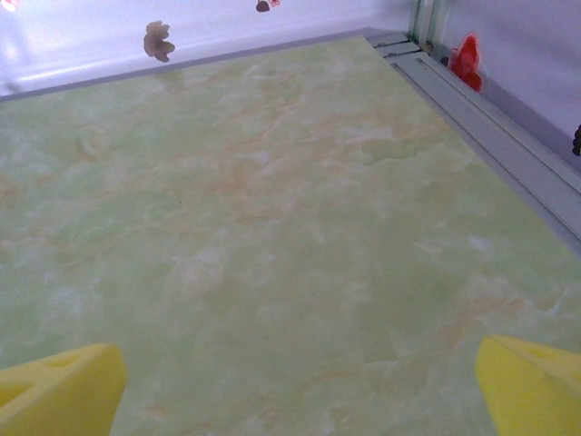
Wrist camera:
Prompt: Next: depth of the metal rail at pixel (490,127) minus depth of the point at (103,256). Answer in centimetres. Round it.
Response: 8

Prompt: Not the pixel distance, the real one: how far is the point at (288,404) from the metal rail at pixel (490,127)? Answer in centimetres. Round it.
Response: 28

Prompt: depth from camera for the point at (221,273)
Answer in centimetres. Round it.
Response: 20

Prompt: Is the point at (288,404) in excess of 10 centimeters from the lens?
Response: yes

Prompt: Estimate the camera's range to the point at (372,312). Answer in centimetres. Round it.
Response: 18

Prompt: Estimate the distance between the camera and the point at (379,391). Answer in centimetres. Round it.
Response: 15

Prompt: Range to the point at (516,241)? Answer in centimetres. Round it.
Response: 20

Prompt: Say whether the point at (45,29) is located less than 20 centimeters from the camera that shot this.
Response: no

